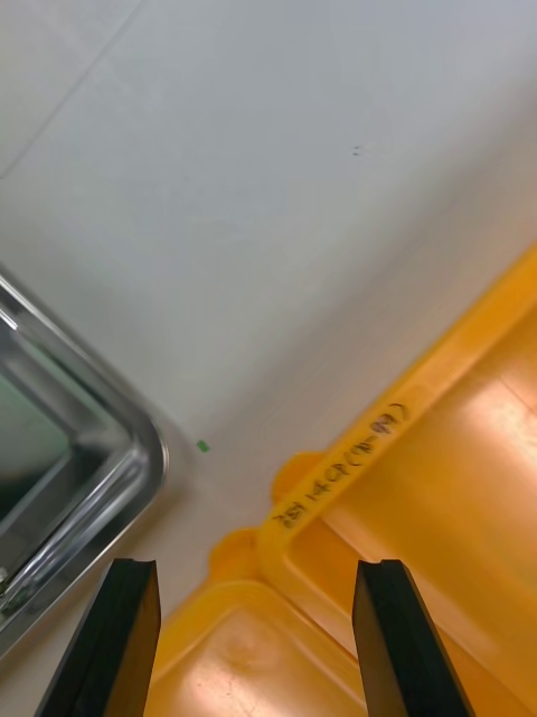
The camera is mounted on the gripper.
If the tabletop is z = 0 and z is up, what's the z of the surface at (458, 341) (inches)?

~2.7 inches

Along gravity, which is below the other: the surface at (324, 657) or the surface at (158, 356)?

the surface at (158, 356)

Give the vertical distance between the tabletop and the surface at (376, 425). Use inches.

~2.7 inches

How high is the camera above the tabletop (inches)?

~10.3 inches

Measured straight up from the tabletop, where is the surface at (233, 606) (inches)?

~2.8 inches

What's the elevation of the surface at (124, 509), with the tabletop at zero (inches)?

~1.3 inches

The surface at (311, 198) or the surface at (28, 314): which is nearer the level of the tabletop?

the surface at (311, 198)

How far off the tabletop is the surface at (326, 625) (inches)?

~2.7 inches

